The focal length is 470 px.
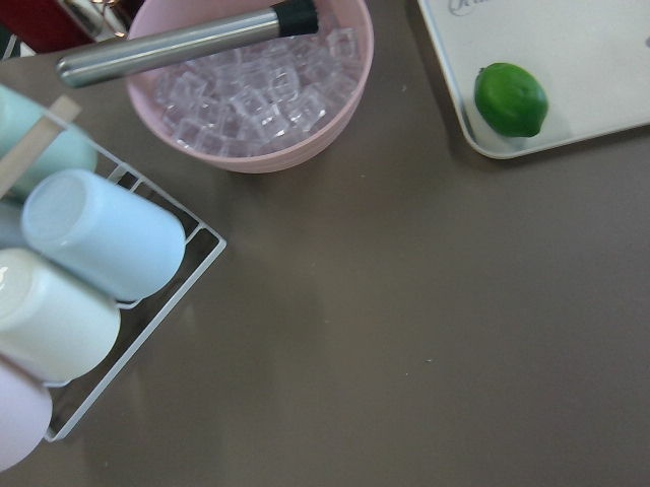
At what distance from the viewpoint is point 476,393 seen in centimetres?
38.3

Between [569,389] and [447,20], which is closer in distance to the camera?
[569,389]

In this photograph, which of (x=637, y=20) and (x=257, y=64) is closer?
(x=257, y=64)

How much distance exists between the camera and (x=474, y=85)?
415mm

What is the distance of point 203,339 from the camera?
1.376ft

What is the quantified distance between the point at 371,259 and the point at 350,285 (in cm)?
3.0

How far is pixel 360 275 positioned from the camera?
0.42 meters

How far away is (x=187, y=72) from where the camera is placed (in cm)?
40.2

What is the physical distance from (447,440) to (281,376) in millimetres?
144

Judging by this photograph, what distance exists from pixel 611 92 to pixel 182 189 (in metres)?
0.41

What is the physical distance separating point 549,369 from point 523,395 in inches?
1.18

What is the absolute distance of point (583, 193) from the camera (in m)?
0.41

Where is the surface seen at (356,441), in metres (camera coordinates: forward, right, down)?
(0.385, 0.026, 0.159)

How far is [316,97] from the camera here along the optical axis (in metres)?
0.38

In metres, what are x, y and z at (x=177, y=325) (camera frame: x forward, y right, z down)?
(0.425, -0.133, 0.071)

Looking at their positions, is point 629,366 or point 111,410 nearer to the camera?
point 629,366

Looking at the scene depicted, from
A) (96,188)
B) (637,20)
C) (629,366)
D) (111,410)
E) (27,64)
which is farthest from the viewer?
(27,64)

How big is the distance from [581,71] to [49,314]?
47.7cm

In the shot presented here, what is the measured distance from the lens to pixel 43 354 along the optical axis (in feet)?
0.98

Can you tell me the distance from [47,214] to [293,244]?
0.662 feet

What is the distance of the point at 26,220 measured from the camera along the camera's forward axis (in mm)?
286

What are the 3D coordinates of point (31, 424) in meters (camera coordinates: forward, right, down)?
(0.321, -0.201, 0.122)

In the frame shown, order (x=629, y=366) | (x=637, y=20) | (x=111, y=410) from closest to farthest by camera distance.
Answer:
(x=629, y=366), (x=111, y=410), (x=637, y=20)
